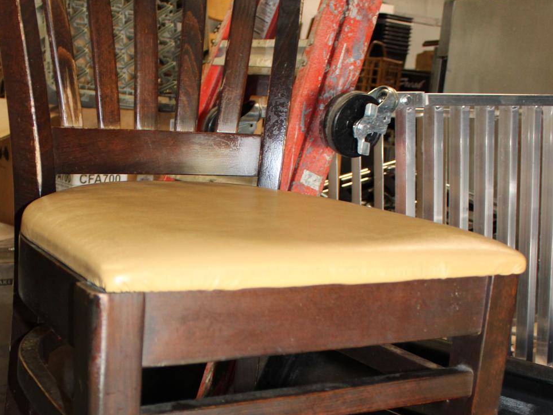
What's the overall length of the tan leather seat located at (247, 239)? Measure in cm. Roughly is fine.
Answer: 50 cm.
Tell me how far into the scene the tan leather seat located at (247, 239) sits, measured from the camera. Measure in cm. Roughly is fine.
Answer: 112 cm.
